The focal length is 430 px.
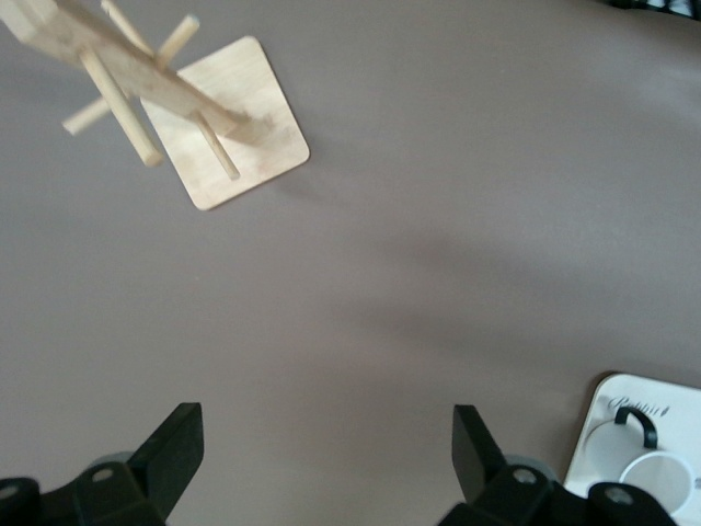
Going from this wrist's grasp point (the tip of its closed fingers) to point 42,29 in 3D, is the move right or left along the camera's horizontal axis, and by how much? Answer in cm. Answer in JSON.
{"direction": "left", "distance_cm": 13.6}

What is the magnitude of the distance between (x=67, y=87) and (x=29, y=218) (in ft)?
0.575

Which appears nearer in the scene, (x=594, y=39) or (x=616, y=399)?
(x=594, y=39)

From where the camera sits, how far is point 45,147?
0.533 metres

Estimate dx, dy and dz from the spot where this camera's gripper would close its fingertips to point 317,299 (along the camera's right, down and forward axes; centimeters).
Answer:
(-3.9, -1.9, 40.3)

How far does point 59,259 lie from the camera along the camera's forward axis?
555 millimetres

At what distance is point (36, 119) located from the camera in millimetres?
528

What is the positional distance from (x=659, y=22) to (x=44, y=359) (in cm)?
90.6

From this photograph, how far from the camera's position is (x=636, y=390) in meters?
0.591

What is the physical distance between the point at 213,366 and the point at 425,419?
11.98 inches

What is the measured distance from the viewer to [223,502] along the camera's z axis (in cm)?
61.2

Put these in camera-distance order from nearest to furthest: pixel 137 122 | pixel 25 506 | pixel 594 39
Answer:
pixel 25 506 < pixel 137 122 < pixel 594 39

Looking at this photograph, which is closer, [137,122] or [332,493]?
[137,122]

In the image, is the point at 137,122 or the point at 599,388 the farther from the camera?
the point at 599,388

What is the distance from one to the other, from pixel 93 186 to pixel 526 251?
0.570 m

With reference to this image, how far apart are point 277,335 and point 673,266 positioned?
54.1cm

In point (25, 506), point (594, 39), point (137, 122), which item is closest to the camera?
point (25, 506)

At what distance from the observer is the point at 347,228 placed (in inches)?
21.80

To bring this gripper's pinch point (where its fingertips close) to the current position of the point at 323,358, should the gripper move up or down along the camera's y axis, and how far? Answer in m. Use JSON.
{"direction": "down", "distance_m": 0.062}

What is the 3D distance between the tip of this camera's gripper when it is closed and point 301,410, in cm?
45.3

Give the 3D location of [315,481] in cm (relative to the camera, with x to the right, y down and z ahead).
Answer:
(-5.5, 30.8, 60.9)

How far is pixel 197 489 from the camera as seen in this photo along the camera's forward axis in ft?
1.996

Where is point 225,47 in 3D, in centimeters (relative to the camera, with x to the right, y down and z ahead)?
(-15.8, -26.9, 51.6)

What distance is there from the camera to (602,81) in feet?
1.728

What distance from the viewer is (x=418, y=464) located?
1.988 ft

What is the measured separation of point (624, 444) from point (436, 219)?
0.379 metres

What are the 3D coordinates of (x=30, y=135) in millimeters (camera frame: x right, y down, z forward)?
(-409, -167, 531)
